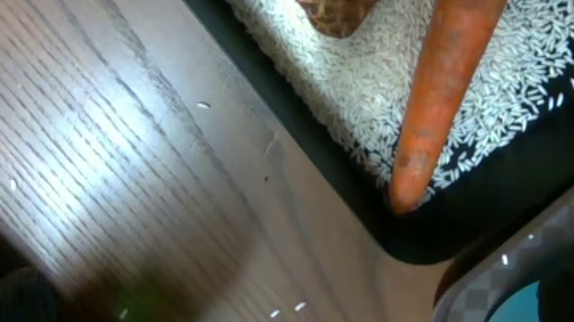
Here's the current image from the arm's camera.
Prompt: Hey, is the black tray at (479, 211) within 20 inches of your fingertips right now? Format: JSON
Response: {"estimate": true}

